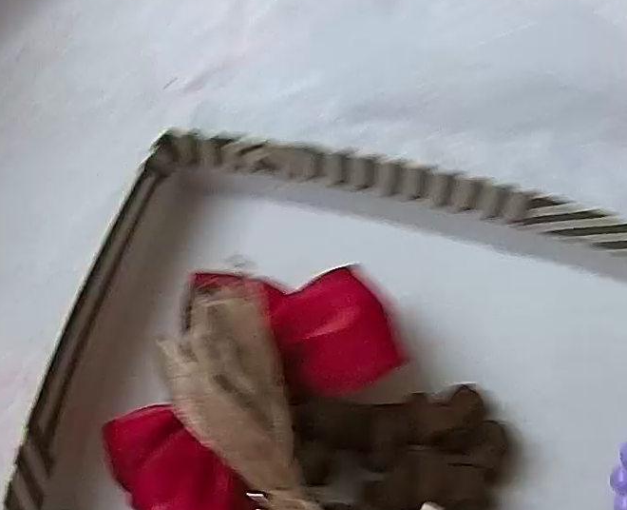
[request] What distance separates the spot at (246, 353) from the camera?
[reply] 16.2 cm.
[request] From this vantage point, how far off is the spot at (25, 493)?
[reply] 15.5 cm.
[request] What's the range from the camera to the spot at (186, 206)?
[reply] 24.6 cm.
